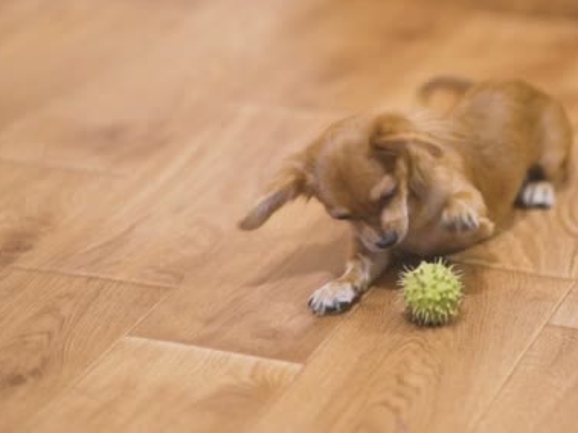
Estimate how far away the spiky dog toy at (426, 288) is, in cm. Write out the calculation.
Opposite edges: (437, 258), (437, 326)
Physical size ≈ 10.2 cm
Size in the image = 326 - 258 = 68 px
Focal length ≈ 1380 px
Depth = focal length · physical size / size in the image = 1380 · 10.2 / 68 = 207.0 cm
